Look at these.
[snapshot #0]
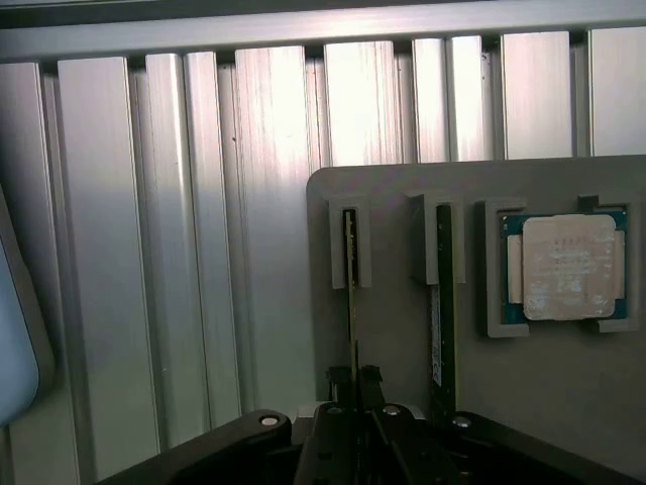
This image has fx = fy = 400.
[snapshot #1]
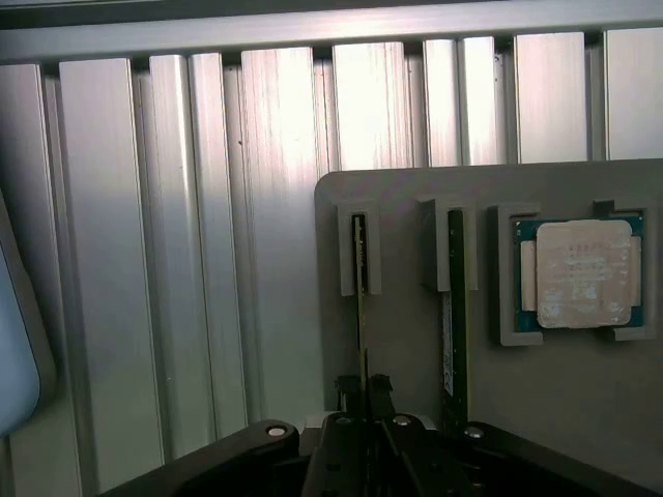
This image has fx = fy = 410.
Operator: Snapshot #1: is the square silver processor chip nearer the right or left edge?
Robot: right
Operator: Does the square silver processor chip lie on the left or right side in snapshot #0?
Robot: right
